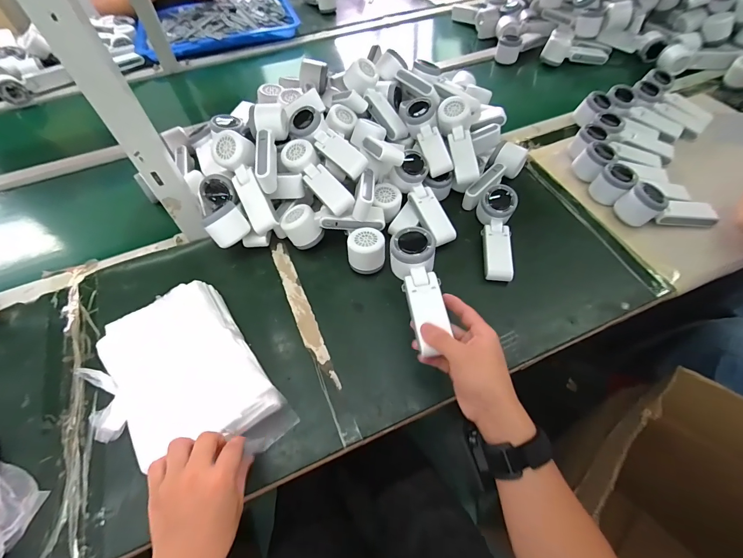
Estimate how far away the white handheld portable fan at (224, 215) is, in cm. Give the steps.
Edges: (206, 176), (235, 244)
True span ≈ 11.8 cm
Span in the image = √((235 - 206)² + (244 - 176)²) = 74 px
Focal length ≈ 350 px
Distance from the camera = focal length × true span / span in the image = 350 × 11.8 / 74 = 55.8 cm
